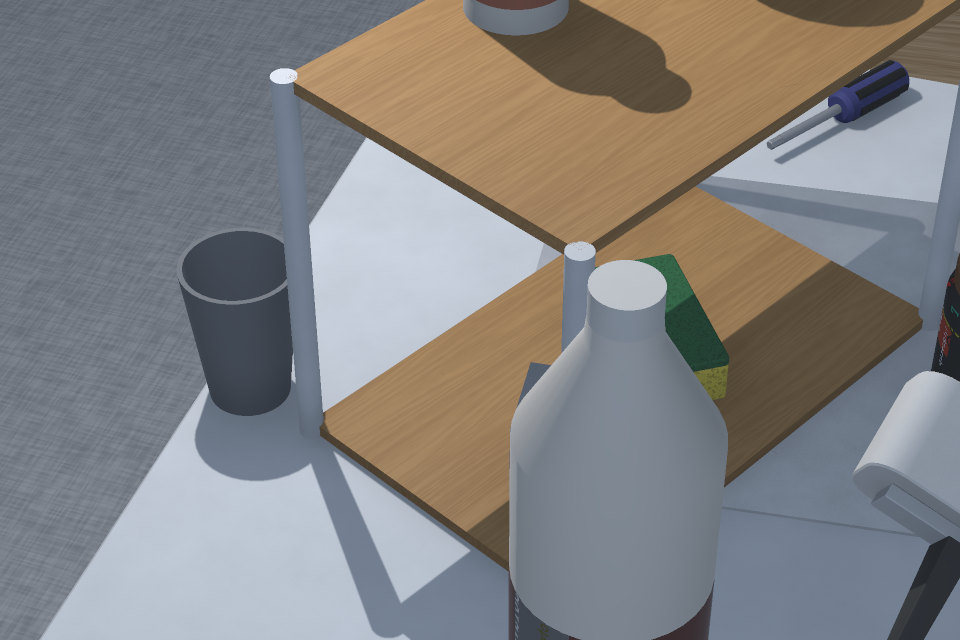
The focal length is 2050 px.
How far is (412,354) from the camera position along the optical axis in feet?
3.941

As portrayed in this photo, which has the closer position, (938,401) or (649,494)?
(938,401)

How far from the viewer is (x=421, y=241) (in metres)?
1.297

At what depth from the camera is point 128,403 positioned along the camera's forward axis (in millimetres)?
2546

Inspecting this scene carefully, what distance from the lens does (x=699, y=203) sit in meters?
1.310

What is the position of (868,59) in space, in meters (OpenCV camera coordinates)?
(0.193, -0.129, 1.017)

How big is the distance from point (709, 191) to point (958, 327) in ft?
0.850

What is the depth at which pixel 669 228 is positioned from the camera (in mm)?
1291

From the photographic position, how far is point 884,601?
1.067 m

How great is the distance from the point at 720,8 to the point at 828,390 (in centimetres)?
24.7

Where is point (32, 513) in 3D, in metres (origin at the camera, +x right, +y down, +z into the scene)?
(-0.524, 0.227, 2.404)

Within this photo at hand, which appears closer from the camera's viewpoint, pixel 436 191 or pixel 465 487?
pixel 465 487

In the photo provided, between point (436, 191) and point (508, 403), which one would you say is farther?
point (436, 191)

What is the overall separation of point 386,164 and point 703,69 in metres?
0.389

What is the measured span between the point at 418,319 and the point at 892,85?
1.270ft

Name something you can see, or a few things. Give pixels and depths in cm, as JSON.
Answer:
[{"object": "bottle", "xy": [616, 479], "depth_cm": 79.2}, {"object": "screwdriver", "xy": [855, 99], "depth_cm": 137.7}]

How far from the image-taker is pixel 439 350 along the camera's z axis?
3.950 ft

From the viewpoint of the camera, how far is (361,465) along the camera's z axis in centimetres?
114.2
